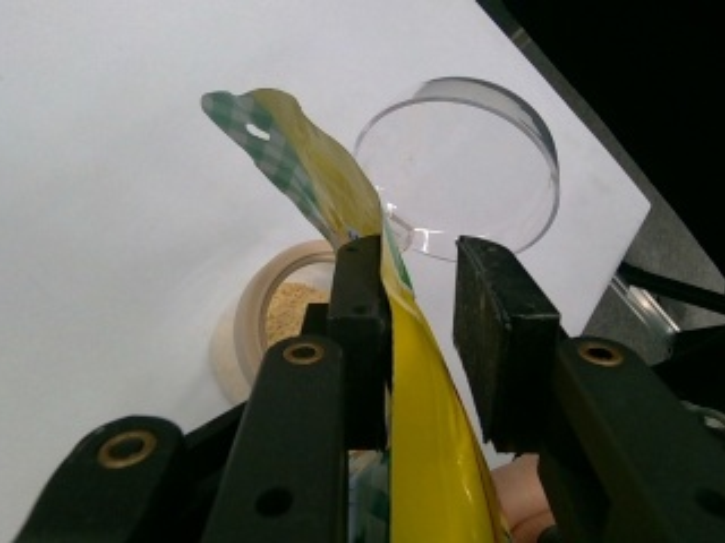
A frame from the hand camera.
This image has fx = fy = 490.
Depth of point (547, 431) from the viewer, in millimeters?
81
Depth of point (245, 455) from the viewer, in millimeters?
56
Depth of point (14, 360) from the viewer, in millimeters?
238
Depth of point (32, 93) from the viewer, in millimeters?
271
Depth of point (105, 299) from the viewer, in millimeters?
260
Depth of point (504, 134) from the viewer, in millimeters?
165
